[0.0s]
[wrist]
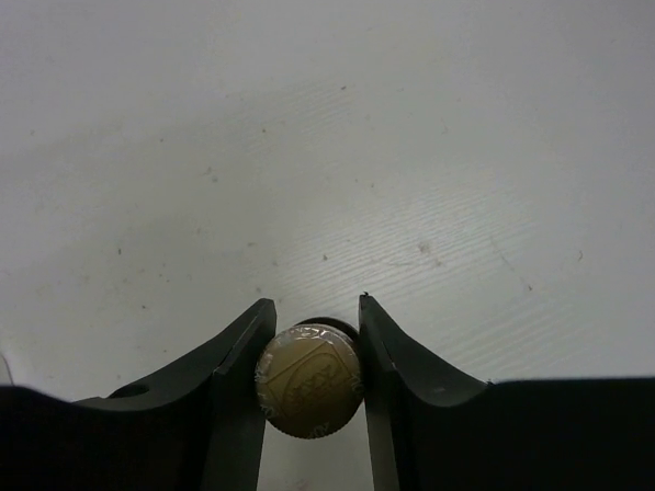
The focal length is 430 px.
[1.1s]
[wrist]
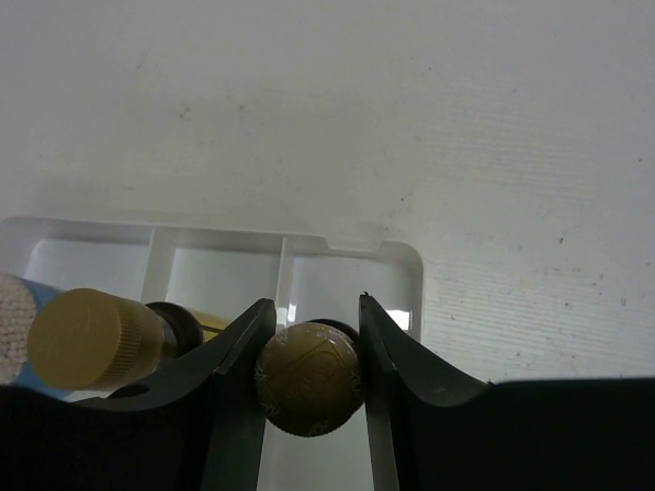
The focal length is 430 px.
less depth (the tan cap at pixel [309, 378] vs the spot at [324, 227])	tan cap at pixel [309, 378]
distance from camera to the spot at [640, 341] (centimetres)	25.0
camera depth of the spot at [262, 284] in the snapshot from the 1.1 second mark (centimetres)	27.4
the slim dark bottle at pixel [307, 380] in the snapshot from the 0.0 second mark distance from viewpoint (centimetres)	10.3
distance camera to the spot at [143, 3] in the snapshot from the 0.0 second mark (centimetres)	32.1
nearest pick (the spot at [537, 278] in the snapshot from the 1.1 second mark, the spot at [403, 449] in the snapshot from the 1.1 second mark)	spot at [403, 449] in the snapshot from the 1.1 second mark
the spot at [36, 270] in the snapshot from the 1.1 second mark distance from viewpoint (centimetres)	29.0
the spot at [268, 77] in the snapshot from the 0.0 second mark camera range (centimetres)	30.1
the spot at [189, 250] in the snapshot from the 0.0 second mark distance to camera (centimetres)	27.5
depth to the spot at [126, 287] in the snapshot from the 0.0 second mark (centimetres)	27.2
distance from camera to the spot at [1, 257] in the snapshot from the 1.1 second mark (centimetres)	27.6
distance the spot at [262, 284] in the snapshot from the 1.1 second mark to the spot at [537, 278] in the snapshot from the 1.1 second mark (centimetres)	17.1
